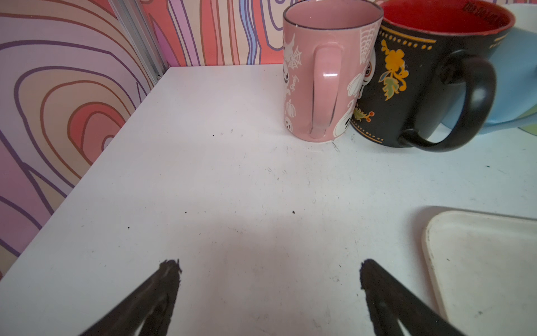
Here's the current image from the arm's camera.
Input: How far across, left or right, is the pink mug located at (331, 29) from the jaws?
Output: Right by 1.9 inches
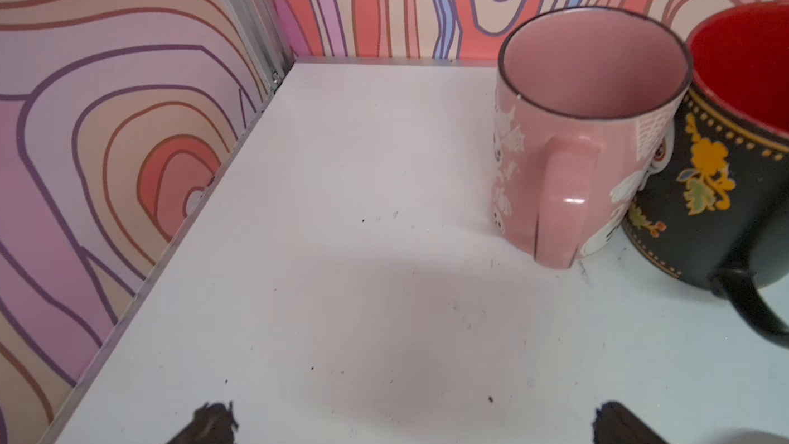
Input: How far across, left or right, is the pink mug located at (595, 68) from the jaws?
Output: Right by 4.1 inches
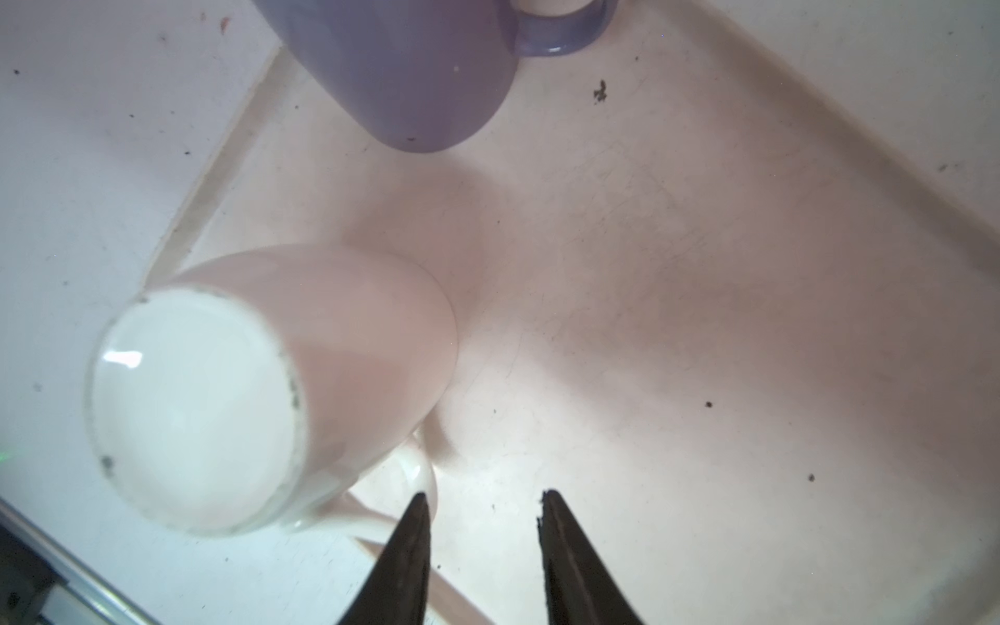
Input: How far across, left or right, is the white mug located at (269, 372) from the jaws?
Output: Left by 1.7 inches
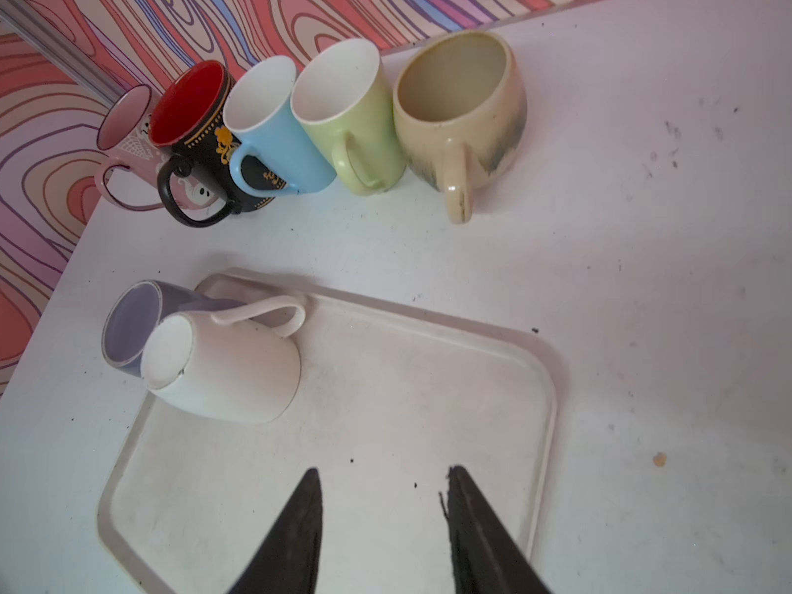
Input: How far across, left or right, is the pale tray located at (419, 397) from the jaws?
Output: Right by 1.3 inches
